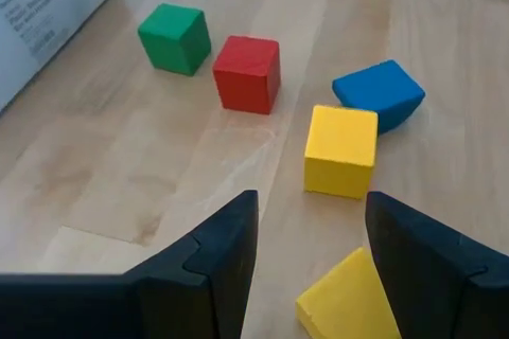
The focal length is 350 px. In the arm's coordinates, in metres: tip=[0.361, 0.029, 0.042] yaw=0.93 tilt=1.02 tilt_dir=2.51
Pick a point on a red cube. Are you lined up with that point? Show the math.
Red cube: pixel (247, 72)
Where the gripper would land, going straight down: (306, 266)
Error right in the image ≈ -0.027 m
Error up in the image ≈ 0.088 m
Image right, in the arm's axes = (cos(yaw), sin(yaw)) = (cos(0.93), sin(0.93)) = (0.598, 0.802)
Image up, in the arm's axes = (-sin(yaw), cos(yaw)) = (-0.802, 0.598)
Move = error right × image right + error up × image up = -0.027 × (0.598, 0.802) + 0.088 × (-0.802, 0.598) = (-0.087, 0.031) m
Target = tip + move = (0.361, 0.029) + (-0.087, 0.031) = (0.274, 0.060) m
Distance to move = √((-0.087)² + 0.031²) = 0.092 m
Lined up (within 0.02 m)? 0.092 ≥ 0.02, so no
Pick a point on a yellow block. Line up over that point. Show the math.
Yellow block: pixel (351, 297)
Where the gripper would land, going straight down: (306, 266)
Error right in the image ≈ 0.012 m
Error up in the image ≈ -0.021 m
Image right, in the arm's axes = (cos(yaw), sin(yaw)) = (cos(0.93), sin(0.93)) = (0.598, 0.802)
Image up, in the arm's axes = (-sin(yaw), cos(yaw)) = (-0.802, 0.598)
Move = error right × image right + error up × image up = 0.012 × (0.598, 0.802) + (-0.021) × (-0.802, 0.598) = (0.024, -0.003) m
Target = tip + move = (0.361, 0.029) + (0.024, -0.003) = (0.385, 0.026) m
Distance to move = √(0.024² + (-0.003)²) = 0.024 m
Lined up already (within 0.02 m)? 0.024 ≥ 0.02, so no
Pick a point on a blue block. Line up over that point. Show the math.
Blue block: pixel (379, 91)
Where the gripper would land, going straight down: (306, 266)
Error right in the image ≈ 0.040 m
Error up in the image ≈ 0.080 m
Image right, in the arm's axes = (cos(yaw), sin(yaw)) = (cos(0.93), sin(0.93)) = (0.598, 0.802)
Image up, in the arm's axes = (-sin(yaw), cos(yaw)) = (-0.802, 0.598)
Move = error right × image right + error up × image up = 0.040 × (0.598, 0.802) + 0.080 × (-0.802, 0.598) = (-0.040, 0.080) m
Target = tip + move = (0.361, 0.029) + (-0.040, 0.080) = (0.321, 0.109) m
Distance to move = √((-0.040)² + 0.080²) = 0.089 m
Lined up already (within 0.02 m)? 0.089 ≥ 0.02, so no
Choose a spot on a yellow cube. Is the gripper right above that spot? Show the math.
Yellow cube: pixel (341, 150)
Where the gripper would land, going straight down: (306, 266)
Error right in the image ≈ 0.016 m
Error up in the image ≈ 0.038 m
Image right, in the arm's axes = (cos(yaw), sin(yaw)) = (cos(0.93), sin(0.93)) = (0.598, 0.802)
Image up, in the arm's axes = (-sin(yaw), cos(yaw)) = (-0.802, 0.598)
Move = error right × image right + error up × image up = 0.016 × (0.598, 0.802) + 0.038 × (-0.802, 0.598) = (-0.021, 0.036) m
Target = tip + move = (0.361, 0.029) + (-0.021, 0.036) = (0.340, 0.065) m
Distance to move = √((-0.021)² + 0.036²) = 0.042 m
Lined up (within 0.02 m)? 0.042 ≥ 0.02, so no
